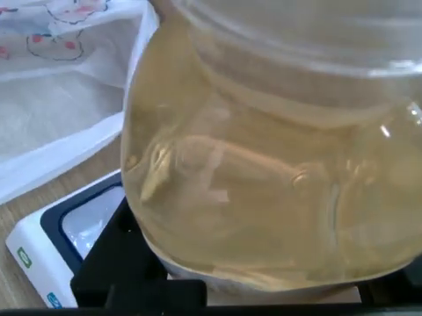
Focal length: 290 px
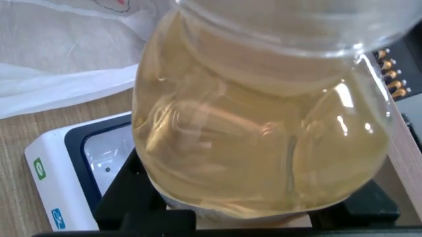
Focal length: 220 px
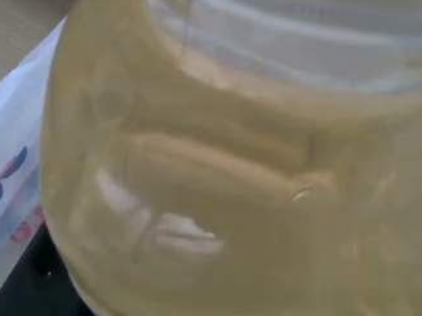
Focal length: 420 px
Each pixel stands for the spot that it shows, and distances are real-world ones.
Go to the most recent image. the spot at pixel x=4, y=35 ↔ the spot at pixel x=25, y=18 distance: 2 cm
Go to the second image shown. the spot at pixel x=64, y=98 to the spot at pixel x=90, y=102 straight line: 3 cm
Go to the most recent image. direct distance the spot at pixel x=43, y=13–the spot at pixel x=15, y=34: 3 cm
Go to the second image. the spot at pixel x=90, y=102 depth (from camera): 25 cm
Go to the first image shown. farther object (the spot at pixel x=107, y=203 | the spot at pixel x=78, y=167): the spot at pixel x=78, y=167
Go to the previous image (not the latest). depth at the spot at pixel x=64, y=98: 23 cm
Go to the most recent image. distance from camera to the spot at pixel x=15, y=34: 29 cm
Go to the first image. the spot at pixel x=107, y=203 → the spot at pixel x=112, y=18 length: 22 cm
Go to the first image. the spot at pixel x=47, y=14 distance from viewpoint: 33 cm
